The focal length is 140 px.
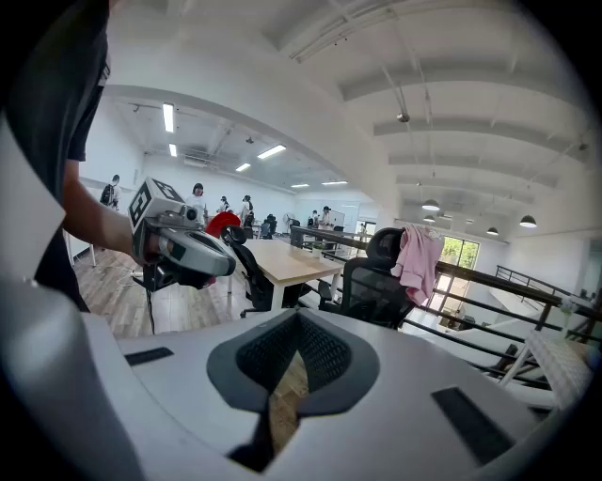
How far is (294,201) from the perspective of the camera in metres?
6.00

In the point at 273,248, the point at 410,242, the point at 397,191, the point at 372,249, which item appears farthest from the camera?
the point at 397,191

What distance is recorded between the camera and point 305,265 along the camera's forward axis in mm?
1213

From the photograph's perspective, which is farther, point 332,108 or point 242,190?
point 242,190

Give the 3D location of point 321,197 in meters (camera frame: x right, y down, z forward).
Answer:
(0.832, -1.695, 5.587)

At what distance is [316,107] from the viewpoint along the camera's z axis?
1.76 meters

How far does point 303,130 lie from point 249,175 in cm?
426.5

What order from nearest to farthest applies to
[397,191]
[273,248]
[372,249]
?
[372,249], [273,248], [397,191]

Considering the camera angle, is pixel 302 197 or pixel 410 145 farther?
pixel 302 197

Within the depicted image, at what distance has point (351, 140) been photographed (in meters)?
2.52

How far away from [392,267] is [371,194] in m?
3.70

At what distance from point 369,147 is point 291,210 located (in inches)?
150.16

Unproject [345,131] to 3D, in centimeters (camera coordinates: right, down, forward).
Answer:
(89.2, -215.5, 234.6)

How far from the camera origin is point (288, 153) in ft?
13.07

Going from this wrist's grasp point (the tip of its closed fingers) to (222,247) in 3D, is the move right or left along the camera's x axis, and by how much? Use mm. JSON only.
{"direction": "left", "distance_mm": 113}

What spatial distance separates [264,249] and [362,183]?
2.94 metres

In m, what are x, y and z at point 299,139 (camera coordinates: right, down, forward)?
(-0.015, -1.388, 1.731)

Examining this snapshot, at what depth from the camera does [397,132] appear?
2.45 metres

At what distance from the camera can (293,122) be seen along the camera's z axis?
158.7 cm

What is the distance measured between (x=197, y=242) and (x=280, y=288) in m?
0.80

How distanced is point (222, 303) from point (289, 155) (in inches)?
170.87

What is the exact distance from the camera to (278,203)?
5837mm

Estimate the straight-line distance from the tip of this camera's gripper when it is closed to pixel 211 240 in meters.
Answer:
0.18

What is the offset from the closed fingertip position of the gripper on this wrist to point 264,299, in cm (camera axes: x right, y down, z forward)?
(-29.3, 44.8, 101.3)

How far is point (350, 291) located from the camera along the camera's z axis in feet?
2.20

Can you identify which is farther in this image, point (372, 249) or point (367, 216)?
point (367, 216)

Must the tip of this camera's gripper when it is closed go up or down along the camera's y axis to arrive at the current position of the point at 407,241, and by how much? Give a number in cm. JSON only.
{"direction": "up", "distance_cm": 4.4}
